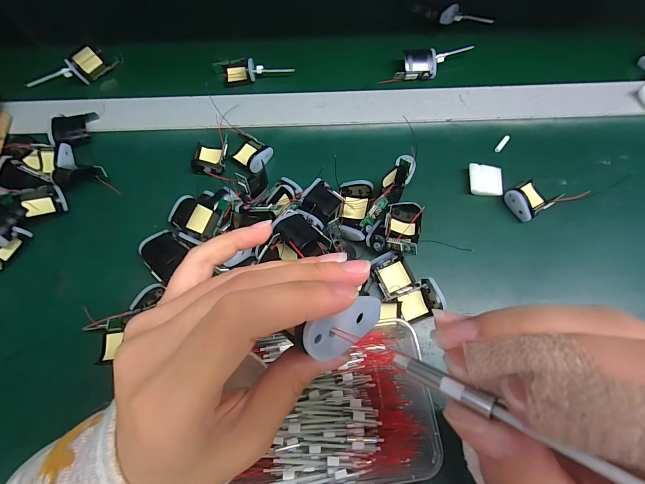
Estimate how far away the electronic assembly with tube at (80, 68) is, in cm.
42.0
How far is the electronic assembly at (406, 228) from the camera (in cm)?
32.1
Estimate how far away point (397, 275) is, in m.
0.310
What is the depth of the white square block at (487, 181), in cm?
35.8
